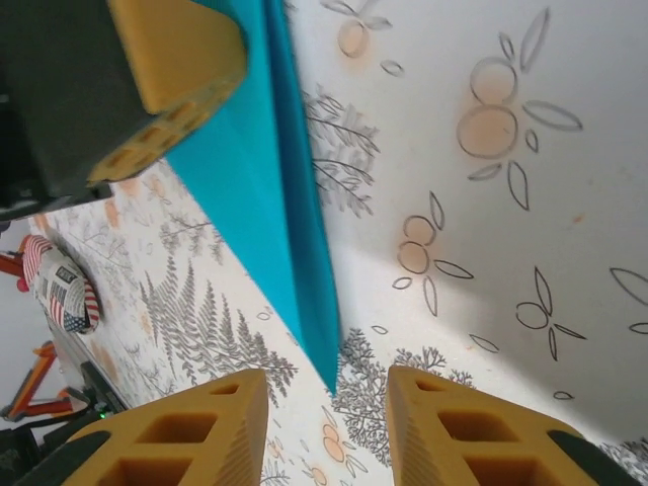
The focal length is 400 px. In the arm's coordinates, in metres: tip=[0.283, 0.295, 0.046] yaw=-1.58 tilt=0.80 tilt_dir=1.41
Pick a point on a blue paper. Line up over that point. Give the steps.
Blue paper: pixel (244, 166)
Spot straight below the gripper: (409, 332)
Offset right in the image ~ -0.068 m
Offset up in the image ~ 0.040 m
Image right, in the arm's axes = (cos(yaw), sin(yaw)) = (cos(-1.58), sin(-1.58)) = (-0.009, -1.000)
Image up, in the arm's axes = (-sin(yaw), cos(yaw)) = (1.000, -0.009)
Move = offset right * image right + offset up * image up = -0.068 * (-0.009, -1.000) + 0.040 * (1.000, -0.009) = (0.041, 0.068) m
Target = tip + move = (0.283, 0.295) + (0.041, 0.068) = (0.324, 0.363) m
Length of the move = sqrt(0.041**2 + 0.068**2) = 0.079 m
Already lined up (within 0.02 m)? 0.079 >= 0.02, so no
